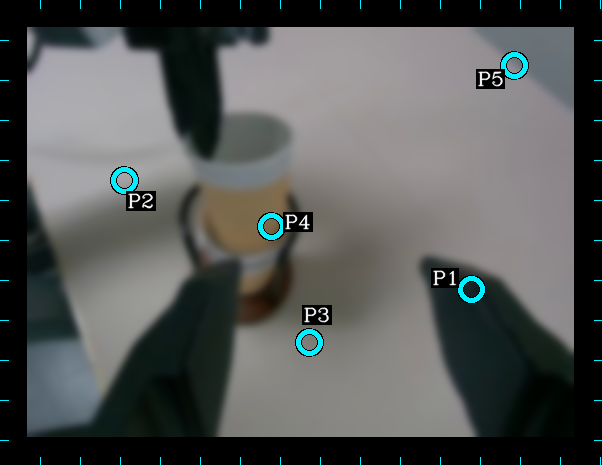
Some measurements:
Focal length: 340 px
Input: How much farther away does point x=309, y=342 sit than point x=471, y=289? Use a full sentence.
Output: Along the optical axis, point x=309, y=342 lies beyond point x=471, y=289 by 259 millimeters.
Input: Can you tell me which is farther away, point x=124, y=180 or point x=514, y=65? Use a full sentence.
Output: Between point x=124, y=180 and point x=514, y=65, the more distant from the lens is point x=514, y=65.
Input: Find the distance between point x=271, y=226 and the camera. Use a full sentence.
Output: As far as I can tell, point x=271, y=226 is 242 millimeters from the camera.
